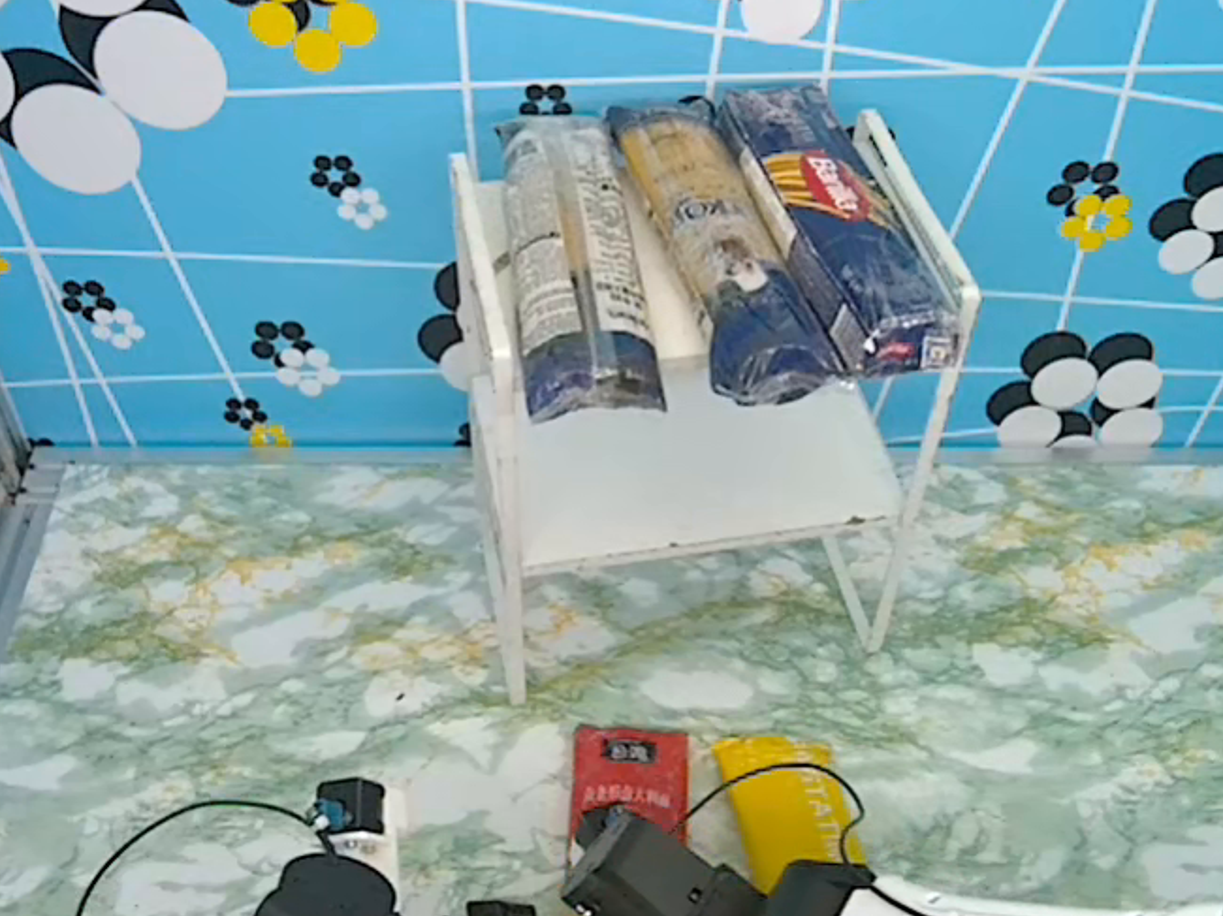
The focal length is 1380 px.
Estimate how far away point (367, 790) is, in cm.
76.5
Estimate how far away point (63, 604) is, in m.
1.127
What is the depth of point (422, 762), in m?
1.034
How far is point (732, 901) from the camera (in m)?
0.691
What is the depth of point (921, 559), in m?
1.155
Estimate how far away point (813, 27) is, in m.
0.974
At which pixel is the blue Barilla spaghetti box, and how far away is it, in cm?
(840, 213), 83.1 cm
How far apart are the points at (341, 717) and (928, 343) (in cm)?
52.7
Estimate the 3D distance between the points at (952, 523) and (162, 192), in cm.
69.7
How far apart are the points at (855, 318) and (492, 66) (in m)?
0.368
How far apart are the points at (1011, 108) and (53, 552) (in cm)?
83.7
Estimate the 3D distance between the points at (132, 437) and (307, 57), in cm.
42.6
